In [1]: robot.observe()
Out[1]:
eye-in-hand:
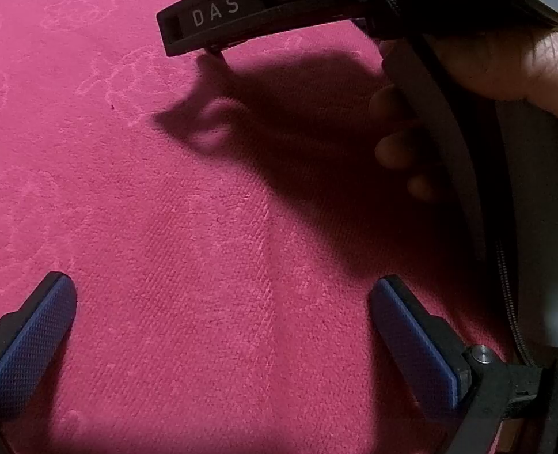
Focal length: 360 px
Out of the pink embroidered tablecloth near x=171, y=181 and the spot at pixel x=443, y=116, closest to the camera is the spot at pixel x=443, y=116.
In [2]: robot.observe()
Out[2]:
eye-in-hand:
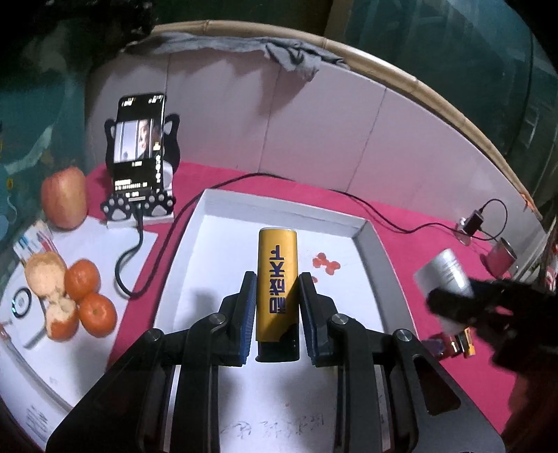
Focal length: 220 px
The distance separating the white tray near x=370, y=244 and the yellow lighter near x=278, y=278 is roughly 24 cm.
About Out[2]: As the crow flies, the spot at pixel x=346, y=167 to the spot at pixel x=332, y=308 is 38 cm.
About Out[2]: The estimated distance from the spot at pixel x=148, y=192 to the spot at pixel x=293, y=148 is 27 cm.
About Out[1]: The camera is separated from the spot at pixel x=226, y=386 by 10 cm.
